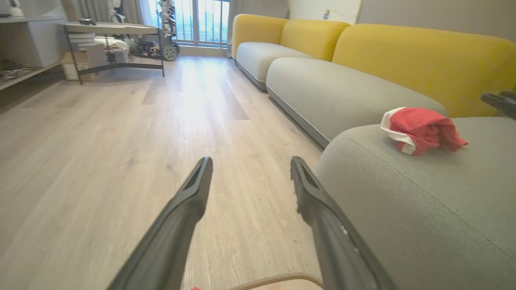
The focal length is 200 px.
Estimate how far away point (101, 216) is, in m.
0.624
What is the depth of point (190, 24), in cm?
330.9
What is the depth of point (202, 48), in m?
3.329
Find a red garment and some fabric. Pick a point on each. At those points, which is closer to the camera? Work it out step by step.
Red garment: pixel (416, 126), depth ≈ 41.4 cm
Fabric: pixel (427, 204), depth ≈ 35.8 cm
Depths: 35.8 < 41.4
Answer: fabric
